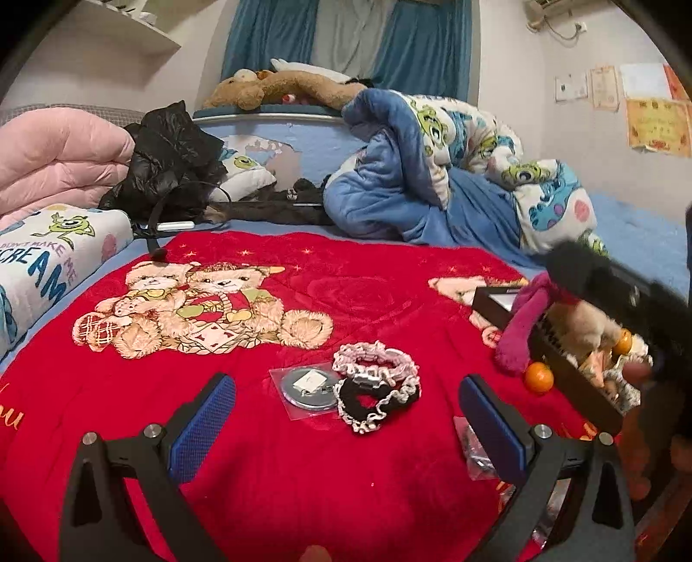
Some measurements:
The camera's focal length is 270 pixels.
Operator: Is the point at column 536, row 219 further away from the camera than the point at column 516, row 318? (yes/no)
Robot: yes
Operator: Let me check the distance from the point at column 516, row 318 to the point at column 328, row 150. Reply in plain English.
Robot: Close to 44.6 inches.
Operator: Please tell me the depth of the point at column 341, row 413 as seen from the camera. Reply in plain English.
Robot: Around 7.5 inches.
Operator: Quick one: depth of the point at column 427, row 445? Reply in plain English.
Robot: It's about 6.7 inches away.
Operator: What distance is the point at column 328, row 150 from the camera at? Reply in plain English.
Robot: Approximately 43.6 inches.
